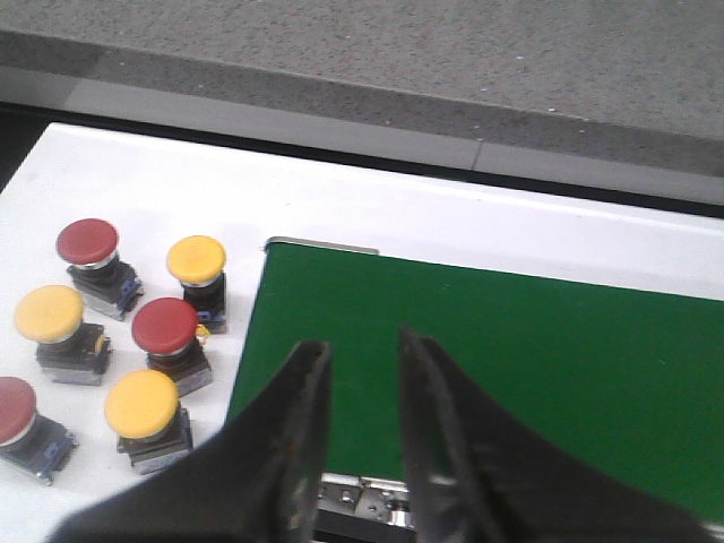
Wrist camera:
Is the spot at [88, 174] farther from the camera than the spot at [268, 507], or is it the other way around?
The spot at [88, 174]
How distant is the spot at [158, 519] from the spot at [284, 83]?
45.4 centimeters
In this image, is the spot at [428, 402] over 13 centimeters away from the camera?
No
How far back from the lens is the spot at [284, 83]?
47.5 centimeters
Can you measure the spot at [96, 352] to the spot at [88, 174]?
20.3 centimeters
Which would the camera see as farther away: the spot at [57, 37] or the spot at [158, 519]?
The spot at [57, 37]
